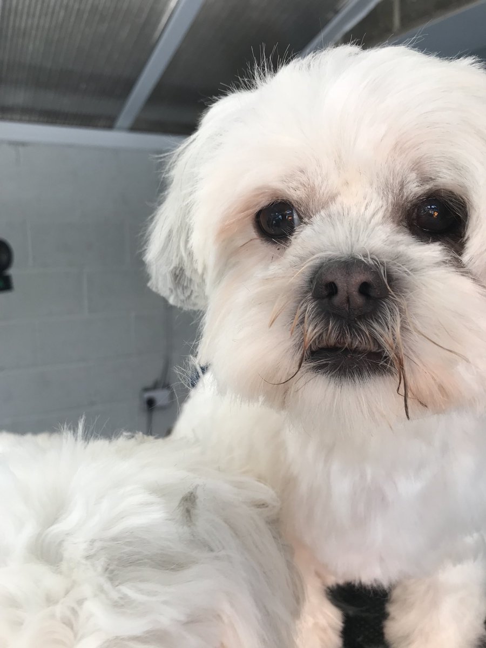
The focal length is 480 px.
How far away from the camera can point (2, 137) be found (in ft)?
6.22

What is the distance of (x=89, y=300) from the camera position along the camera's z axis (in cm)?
220

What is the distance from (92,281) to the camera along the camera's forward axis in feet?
7.19

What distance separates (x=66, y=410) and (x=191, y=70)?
1.53 metres

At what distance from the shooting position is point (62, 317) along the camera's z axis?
2.15 m

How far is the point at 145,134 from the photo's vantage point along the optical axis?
6.97ft

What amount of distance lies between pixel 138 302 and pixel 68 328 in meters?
0.34

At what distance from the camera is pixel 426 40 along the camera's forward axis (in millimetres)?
1158

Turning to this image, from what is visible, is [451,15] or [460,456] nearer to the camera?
[460,456]

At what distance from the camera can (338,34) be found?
1.41 meters

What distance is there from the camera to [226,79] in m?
1.64

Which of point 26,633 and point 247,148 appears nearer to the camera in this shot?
point 26,633

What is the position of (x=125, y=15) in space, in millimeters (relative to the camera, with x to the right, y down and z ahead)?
(-317, -827, 1284)

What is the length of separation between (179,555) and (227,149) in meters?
0.48

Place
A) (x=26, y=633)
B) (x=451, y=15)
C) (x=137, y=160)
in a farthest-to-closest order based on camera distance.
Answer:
1. (x=137, y=160)
2. (x=451, y=15)
3. (x=26, y=633)

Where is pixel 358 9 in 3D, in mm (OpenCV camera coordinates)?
(319, -869, 1324)

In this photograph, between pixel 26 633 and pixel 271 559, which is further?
pixel 271 559

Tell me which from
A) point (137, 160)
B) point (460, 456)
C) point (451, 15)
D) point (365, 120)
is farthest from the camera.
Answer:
point (137, 160)

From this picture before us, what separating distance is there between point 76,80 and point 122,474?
1471 millimetres

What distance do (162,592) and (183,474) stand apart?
0.53 feet

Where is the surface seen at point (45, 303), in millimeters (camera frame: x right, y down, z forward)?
(-871, -92, 2111)

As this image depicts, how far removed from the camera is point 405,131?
0.52 metres

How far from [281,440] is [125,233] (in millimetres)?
1733
